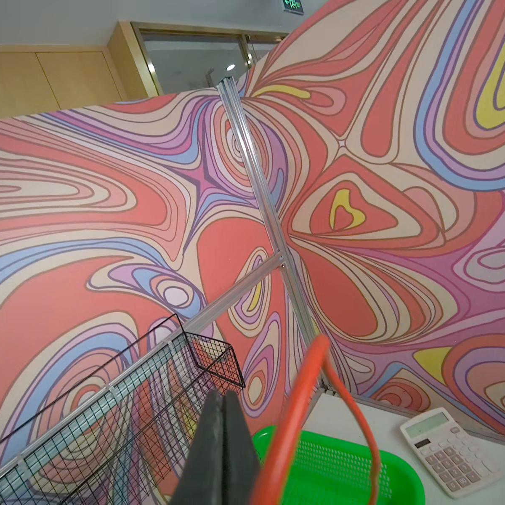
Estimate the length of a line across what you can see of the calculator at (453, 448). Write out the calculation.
Actual size ~ 11.9 cm
Edge pixels: (428, 469), (469, 436)
Size in pixels = sqrt((469 - 428)**2 + (469 - 436)**2) = 53 px
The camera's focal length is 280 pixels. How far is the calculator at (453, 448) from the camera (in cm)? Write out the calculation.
Depth = focal length * actual size / size in pixels = 280 * 11.9 / 53 = 62.9 cm
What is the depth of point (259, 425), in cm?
78.2
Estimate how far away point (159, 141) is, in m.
0.676
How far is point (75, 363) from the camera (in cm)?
52.3
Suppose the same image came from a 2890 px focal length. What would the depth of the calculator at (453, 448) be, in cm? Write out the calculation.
Depth = focal length * actual size / size in pixels = 2890 * 11.9 / 53 = 648.9 cm
